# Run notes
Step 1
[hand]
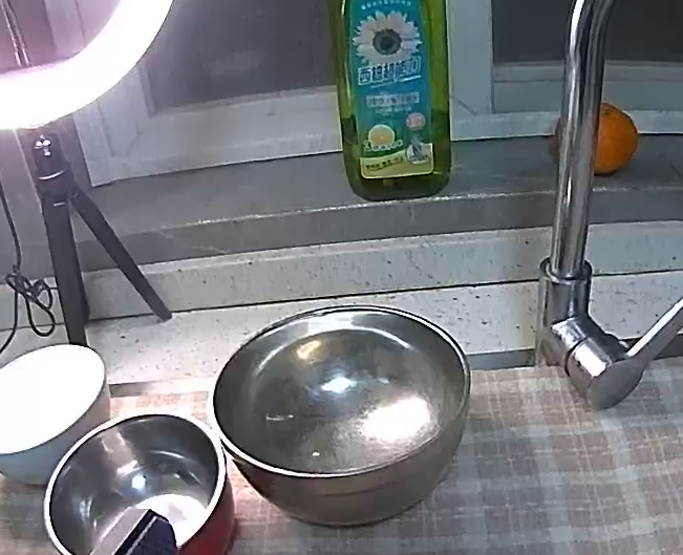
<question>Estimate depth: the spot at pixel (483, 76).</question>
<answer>Approximately 0.618 m.</answer>
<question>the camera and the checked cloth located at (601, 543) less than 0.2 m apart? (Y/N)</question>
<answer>N</answer>
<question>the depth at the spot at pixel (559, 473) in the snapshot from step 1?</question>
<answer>Estimated at 0.364 m.</answer>
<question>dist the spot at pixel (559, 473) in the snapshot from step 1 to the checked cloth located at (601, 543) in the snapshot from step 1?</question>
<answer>About 0.055 m, straight-line.</answer>
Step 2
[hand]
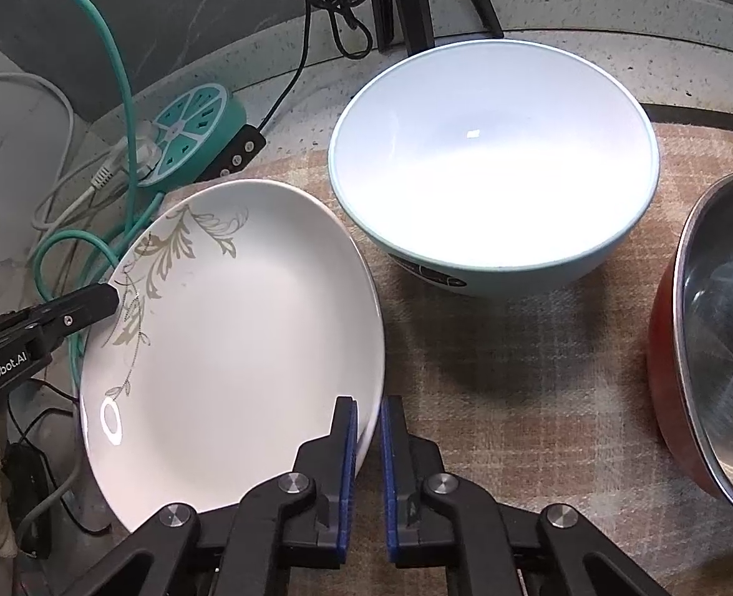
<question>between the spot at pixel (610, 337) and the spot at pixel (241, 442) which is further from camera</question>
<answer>My answer is the spot at pixel (241, 442).</answer>
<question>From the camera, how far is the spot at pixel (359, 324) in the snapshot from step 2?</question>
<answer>0.137 m, roughly.</answer>
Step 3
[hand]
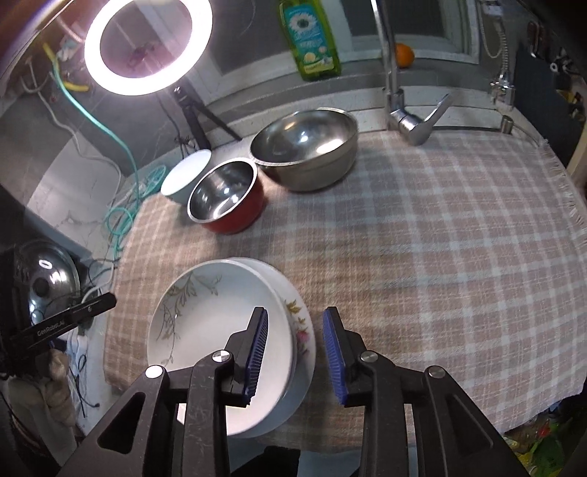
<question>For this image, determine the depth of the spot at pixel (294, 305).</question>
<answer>Its depth is about 0.217 m.</answer>
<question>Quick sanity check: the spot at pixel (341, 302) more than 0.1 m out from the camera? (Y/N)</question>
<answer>Y</answer>
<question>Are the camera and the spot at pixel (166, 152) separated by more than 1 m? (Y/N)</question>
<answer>N</answer>
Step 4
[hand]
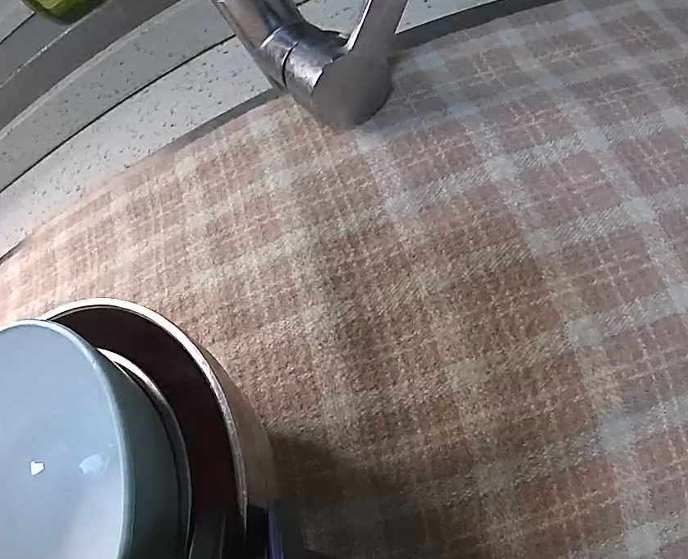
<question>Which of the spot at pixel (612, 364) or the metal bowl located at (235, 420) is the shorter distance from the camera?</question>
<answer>I'd say the metal bowl located at (235, 420).</answer>
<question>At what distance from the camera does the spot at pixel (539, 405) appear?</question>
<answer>0.171 m, roughly.</answer>
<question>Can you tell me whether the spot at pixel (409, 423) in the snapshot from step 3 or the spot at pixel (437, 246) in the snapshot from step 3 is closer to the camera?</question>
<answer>It looks like the spot at pixel (409, 423) in the snapshot from step 3 is nearer.</answer>
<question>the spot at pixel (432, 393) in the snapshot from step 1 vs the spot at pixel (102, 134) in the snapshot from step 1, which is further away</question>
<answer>Looks like the spot at pixel (102, 134) in the snapshot from step 1.</answer>
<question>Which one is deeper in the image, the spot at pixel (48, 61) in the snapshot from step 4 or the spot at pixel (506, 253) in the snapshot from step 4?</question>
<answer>The spot at pixel (48, 61) in the snapshot from step 4 sits farther back.</answer>
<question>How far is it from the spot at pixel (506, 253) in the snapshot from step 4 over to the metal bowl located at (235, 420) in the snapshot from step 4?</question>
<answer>It's about 0.131 m.</answer>
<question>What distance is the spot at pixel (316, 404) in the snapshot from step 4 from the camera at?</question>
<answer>Roughly 0.194 m from the viewpoint.</answer>
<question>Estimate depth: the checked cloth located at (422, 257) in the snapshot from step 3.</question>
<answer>That's 0.220 m.</answer>
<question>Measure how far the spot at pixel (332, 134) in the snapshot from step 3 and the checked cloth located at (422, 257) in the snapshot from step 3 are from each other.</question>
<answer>Just about 0.206 m.</answer>
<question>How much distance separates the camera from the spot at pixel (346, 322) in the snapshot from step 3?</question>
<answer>0.218 m or so.</answer>
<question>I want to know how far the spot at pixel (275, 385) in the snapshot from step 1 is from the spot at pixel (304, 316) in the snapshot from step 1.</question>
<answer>Approximately 0.050 m.</answer>
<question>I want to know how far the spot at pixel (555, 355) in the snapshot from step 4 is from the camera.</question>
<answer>The camera is 0.176 m from the spot at pixel (555, 355) in the snapshot from step 4.</answer>
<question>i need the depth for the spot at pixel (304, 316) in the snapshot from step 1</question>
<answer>Close to 0.417 m.</answer>
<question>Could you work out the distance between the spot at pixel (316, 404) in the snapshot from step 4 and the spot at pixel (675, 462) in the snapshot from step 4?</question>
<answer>Roughly 0.143 m in a straight line.</answer>
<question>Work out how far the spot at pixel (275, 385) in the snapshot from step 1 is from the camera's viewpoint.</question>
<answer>0.394 m from the camera.</answer>
